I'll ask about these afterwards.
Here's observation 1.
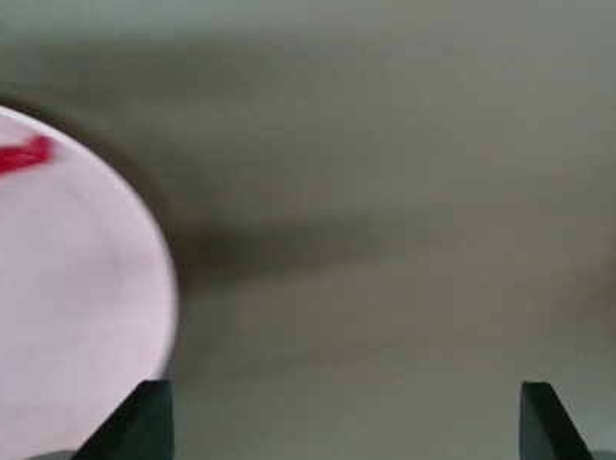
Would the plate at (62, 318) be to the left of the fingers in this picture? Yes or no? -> yes
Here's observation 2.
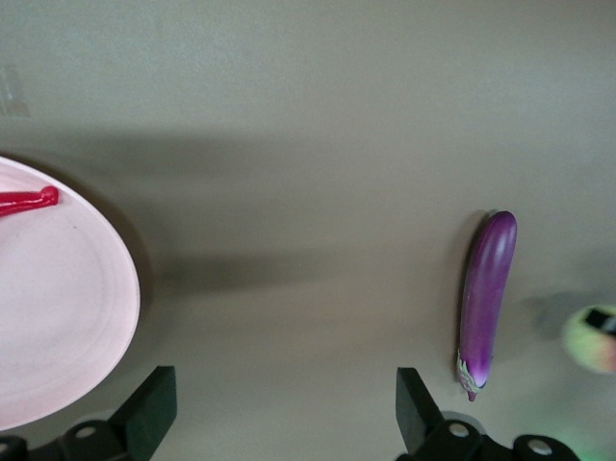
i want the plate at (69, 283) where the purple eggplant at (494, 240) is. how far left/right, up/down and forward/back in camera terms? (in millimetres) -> right 359 mm, up 30 mm, forward 103 mm
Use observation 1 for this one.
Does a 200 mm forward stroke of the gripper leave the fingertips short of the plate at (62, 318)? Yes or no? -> no
